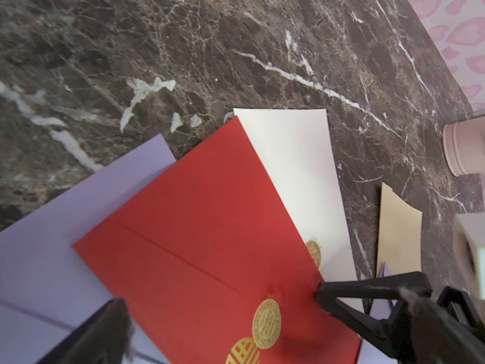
Query: Is the lilac envelope at [21, 283] inside a full-height crop that spans from the image's left edge to the gripper?
Result: yes
Query: Supposing the image were spun a quarter turn four times, would the gold seal at [268, 315] lie to the right or left of the lilac envelope at [21, 283]?
Result: right
Query: If this were one lens of a stereo pair, which would show the larger disparity between left and right images: the yellow seal at [311, 244] or the lilac envelope at [21, 283]?
Result: the lilac envelope
Query: To crop this photo so the red envelope at [200, 250] stays in but the yellow seal at [311, 244] is cut off, which side should I trim from, left or right?
Result: right
Query: If depth is the z coordinate along the optical axis, pointing away from the lens, is the depth of the red envelope at [200, 250] lower than that of the lilac envelope at [21, 283]?
Result: no
